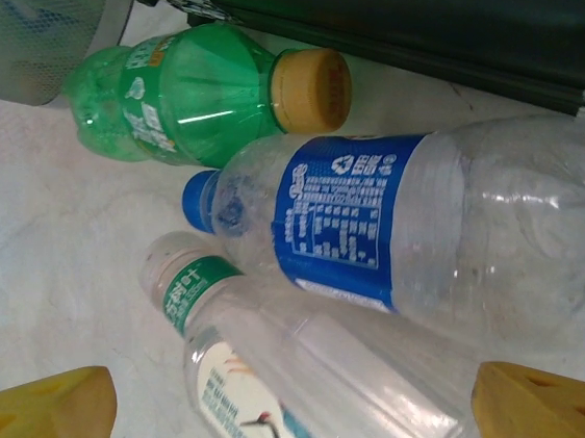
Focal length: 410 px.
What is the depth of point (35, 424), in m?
0.067
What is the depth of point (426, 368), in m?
0.159
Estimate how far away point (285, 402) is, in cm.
12.6
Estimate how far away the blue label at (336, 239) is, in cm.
13.1
